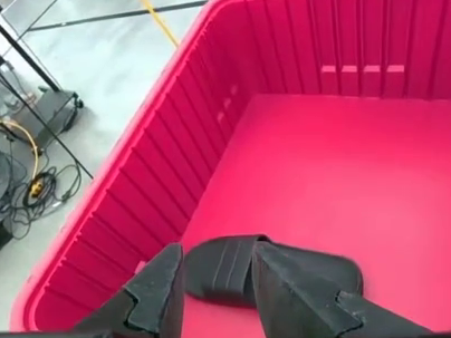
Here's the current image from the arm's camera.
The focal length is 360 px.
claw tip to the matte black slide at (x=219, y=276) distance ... 372 mm
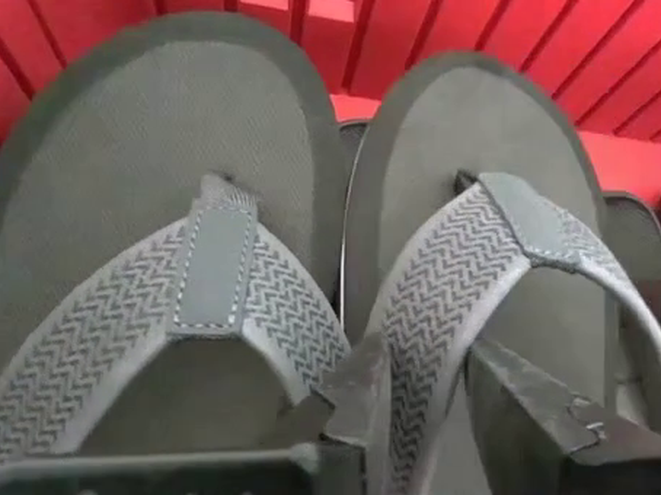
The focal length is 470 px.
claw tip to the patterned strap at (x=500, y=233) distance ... 31 mm
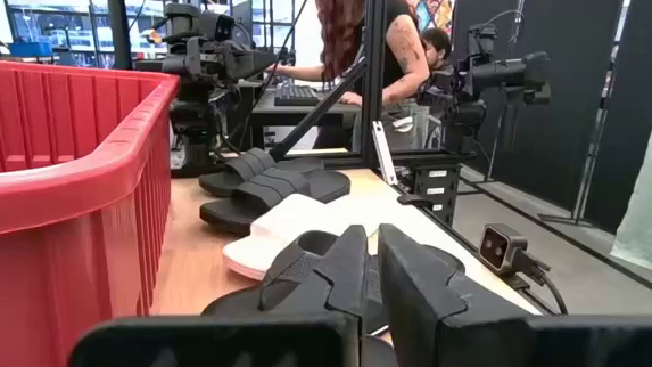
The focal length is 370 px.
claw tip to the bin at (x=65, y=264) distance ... 129 mm
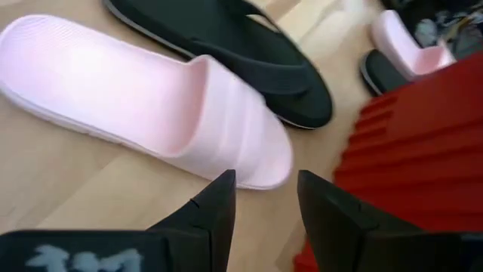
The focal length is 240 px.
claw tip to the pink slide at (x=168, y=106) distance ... 143 mm
